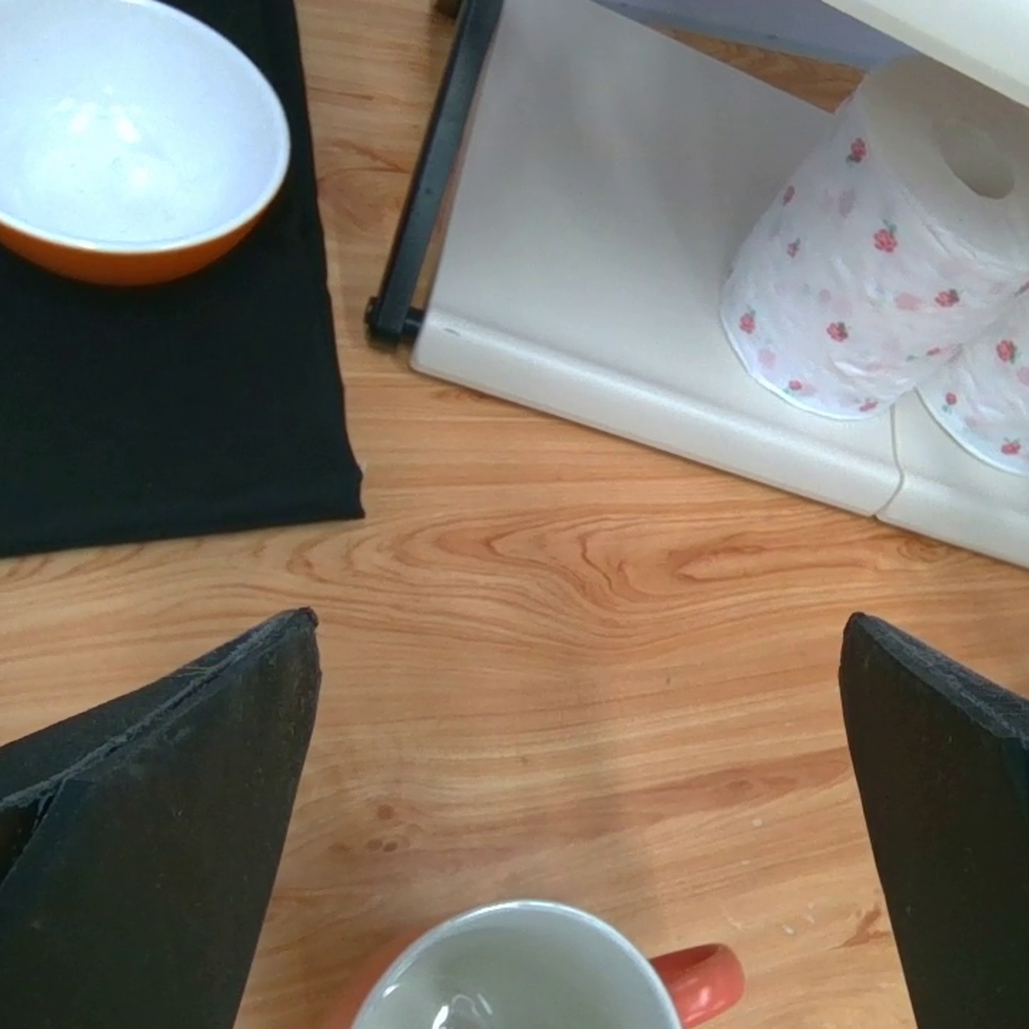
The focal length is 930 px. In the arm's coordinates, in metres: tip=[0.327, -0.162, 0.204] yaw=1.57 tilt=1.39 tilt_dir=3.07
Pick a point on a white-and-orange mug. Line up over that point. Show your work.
White-and-orange mug: pixel (528, 983)
Where the gripper would land: (367, 841)
Error right in the picture ≈ 0.044 m
Error up in the picture ≈ -0.043 m
Picture right, in the arm's axes = (cos(yaw), sin(yaw)) = (cos(1.57), sin(1.57)) = (0.001, 1.000)
Picture up, in the arm's axes = (-sin(yaw), cos(yaw)) = (-1.000, 0.001)
Move = error right * picture right + error up * picture up = 0.044 * (0.001, 1.000) + (-0.043) * (-1.000, 0.001) = (0.043, 0.044) m
Goal = tip + move = (0.327, -0.162) + (0.043, 0.044) = (0.370, -0.118) m
Length of the move = sqrt(0.043^2 + 0.044^2) = 0.062 m
Lined up before moving (within 0.02 m)? 0.062 >= 0.02, so no
